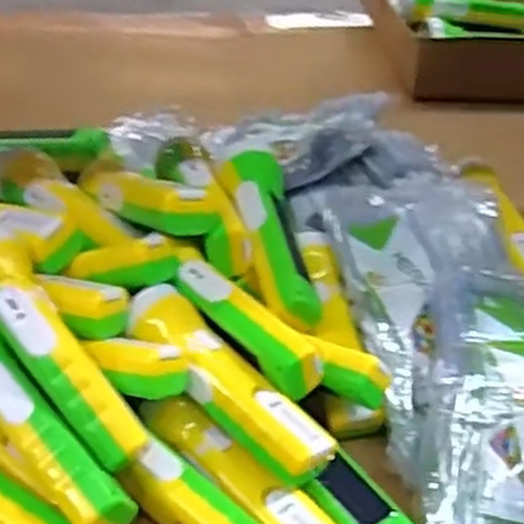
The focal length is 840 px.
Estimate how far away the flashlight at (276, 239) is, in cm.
64.5
